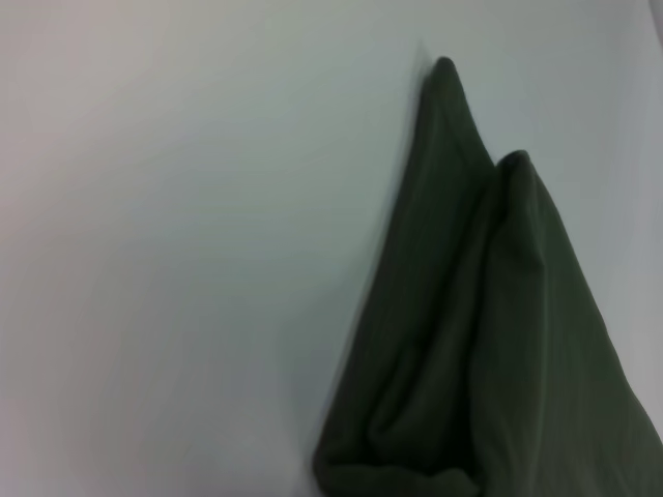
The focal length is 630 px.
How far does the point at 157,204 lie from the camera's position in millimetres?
153

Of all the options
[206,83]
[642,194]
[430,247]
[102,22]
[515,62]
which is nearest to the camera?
[102,22]

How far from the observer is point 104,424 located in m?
0.13

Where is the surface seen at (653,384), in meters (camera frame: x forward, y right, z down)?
(0.552, 0.284, 0.115)

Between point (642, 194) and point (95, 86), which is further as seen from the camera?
point (642, 194)

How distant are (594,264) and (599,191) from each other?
0.07 meters

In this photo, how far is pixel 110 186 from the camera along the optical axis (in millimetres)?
143

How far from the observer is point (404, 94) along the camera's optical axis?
26.3 cm

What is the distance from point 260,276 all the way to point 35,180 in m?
0.07

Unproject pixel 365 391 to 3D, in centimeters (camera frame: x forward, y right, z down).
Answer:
(20.0, 1.3, 4.4)

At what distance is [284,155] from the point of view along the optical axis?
0.638 ft

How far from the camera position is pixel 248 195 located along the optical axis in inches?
7.03

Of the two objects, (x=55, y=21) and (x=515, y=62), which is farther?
(x=515, y=62)

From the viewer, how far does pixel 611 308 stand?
1.562 feet

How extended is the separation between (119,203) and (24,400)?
4.7cm

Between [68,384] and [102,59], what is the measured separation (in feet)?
0.24

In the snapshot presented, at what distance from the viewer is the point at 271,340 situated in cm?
17.8

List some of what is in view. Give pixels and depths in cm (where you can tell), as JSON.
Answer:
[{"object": "shirt", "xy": [497, 342]}, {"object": "pale tabletop", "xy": [186, 259], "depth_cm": 15.8}]
